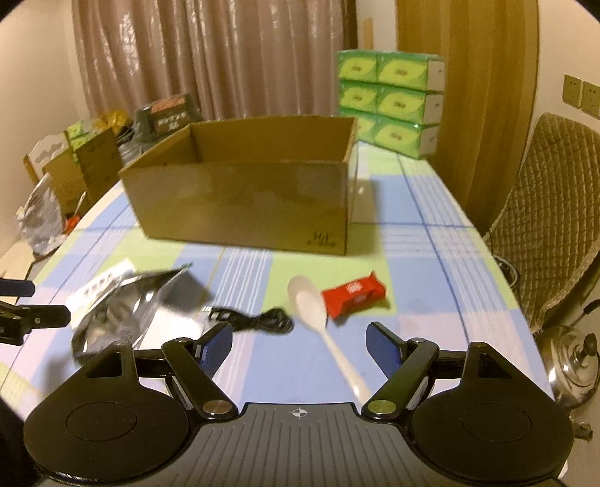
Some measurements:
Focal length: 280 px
the spoon at (305, 296) compared to the green box at (357, 64), nearer: the spoon
est. distance the red packet at (351, 296) to the green box at (357, 64): 58.3 cm
depth at the red packet: 27.0 cm
the red packet est. width: 3.0 cm
